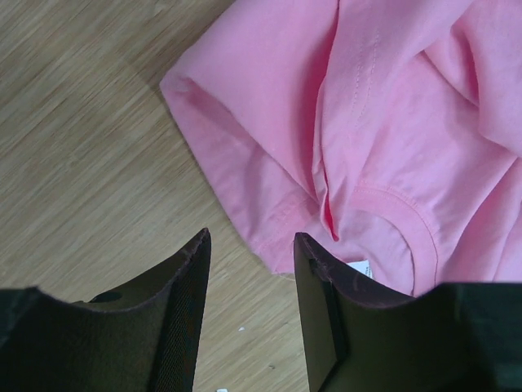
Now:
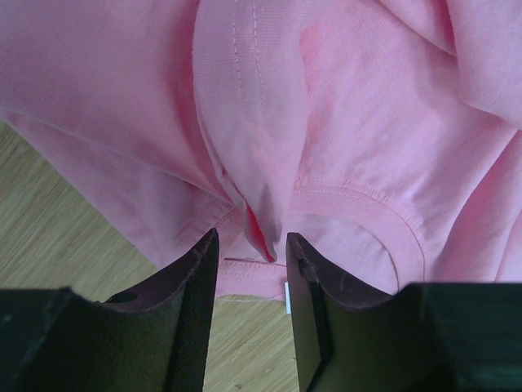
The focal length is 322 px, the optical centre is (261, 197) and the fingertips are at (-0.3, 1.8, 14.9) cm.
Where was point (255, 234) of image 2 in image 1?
[327, 218]
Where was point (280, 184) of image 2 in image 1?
[351, 180]
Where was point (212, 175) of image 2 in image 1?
[307, 167]
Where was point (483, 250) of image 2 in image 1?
[484, 254]
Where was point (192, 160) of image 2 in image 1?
[294, 153]
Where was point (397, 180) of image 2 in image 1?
[424, 192]
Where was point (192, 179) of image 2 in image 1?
[290, 169]
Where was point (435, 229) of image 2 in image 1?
[449, 235]
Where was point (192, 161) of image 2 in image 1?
[294, 154]
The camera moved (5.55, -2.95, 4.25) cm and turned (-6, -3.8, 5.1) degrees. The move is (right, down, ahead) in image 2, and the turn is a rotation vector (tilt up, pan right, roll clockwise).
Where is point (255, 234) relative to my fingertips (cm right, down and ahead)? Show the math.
Match in image 1: (327, 218)
Lens distortion: small
Corrected for the turn = (327, 218) rotated by (6, 3.8, -5.1) degrees = (350, 177)
Disparity in x = 350 - 255 = 95 px
Pixels from centre = 350 - 261 = 89 px
Depth = (focal length × move right - pixels from centre × move ahead) / disparity = (322 × 5.55 - 89 × 4.25) / 95 = (1787.1 - 378.25) / 95 = 1408.85 / 95 = 14.8 cm
Right of the camera = (x - centre x) × depth / focal length = (255 - 261) × 14.8 / 322 = -0.3 cm
Down from the camera = (y - centre y) × depth / focal length = (234 - 197) × 14.8 / 322 = 1.7 cm
From the fingertips = (right, down, depth) - fingertips = (-0.3, 1.7, 14.8) - (-0.3, 1.8, 14.9) = (0.0, -0.1, -0.1) cm
Between the fingers? yes
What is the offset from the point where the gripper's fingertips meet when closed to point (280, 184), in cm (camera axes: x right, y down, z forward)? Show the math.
Match in image 1: (351, 180)
Lens distortion: small
Corrected for the turn = (351, 180) rotated by (6, 3.8, -5.1) degrees = (372, 136)
Disparity in x = 372 - 280 = 92 px
Pixels from centre = 372 - 261 = 111 px
Depth = (focal length × move right - pixels from centre × move ahead) / disparity = (322 × 5.55 - 111 × 4.25) / 92 = (1787.1 - 471.75) / 92 = 1315.35 / 92 = 14.3 cm
Right of the camera = (x - centre x) × depth / focal length = (280 - 261) × 14.3 / 322 = 0.8 cm
Down from the camera = (y - centre y) × depth / focal length = (184 - 197) × 14.3 / 322 = -0.6 cm
From the fingertips = (right, down, depth) - fingertips = (0.8, -0.6, 14.3) - (-0.3, 1.8, 14.9) = (1.1, -2.4, -0.6) cm
Between the fingers? no
